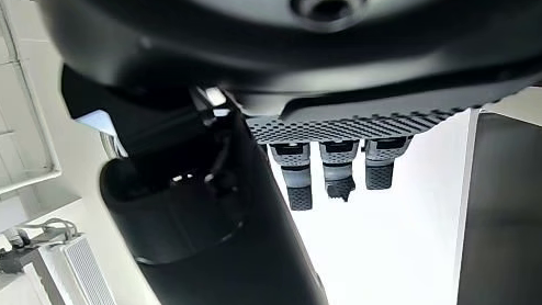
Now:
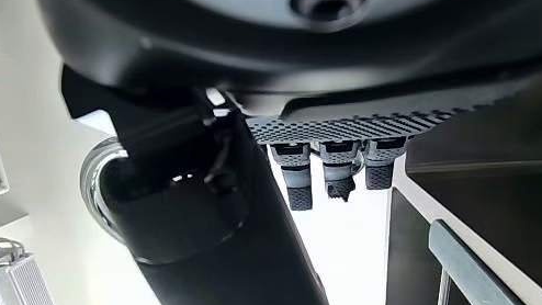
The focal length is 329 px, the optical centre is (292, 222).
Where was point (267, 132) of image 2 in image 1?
on the gripper
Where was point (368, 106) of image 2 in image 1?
on the gripper
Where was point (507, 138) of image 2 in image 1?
out of view
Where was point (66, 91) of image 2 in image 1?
on the gripper
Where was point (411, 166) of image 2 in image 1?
hidden
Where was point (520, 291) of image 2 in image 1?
out of view
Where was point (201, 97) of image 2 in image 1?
on the gripper
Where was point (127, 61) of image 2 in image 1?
on the gripper
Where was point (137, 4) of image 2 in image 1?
on the gripper
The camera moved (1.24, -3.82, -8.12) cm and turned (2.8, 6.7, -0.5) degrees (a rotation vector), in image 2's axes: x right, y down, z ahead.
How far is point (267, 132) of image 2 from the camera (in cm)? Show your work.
In image 1: it moves with the camera, so can't triangulate
Depth ≈ 8.2 cm
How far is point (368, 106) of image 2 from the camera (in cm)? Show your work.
In image 1: it moves with the camera, so can't triangulate
Depth ≈ 6.0 cm
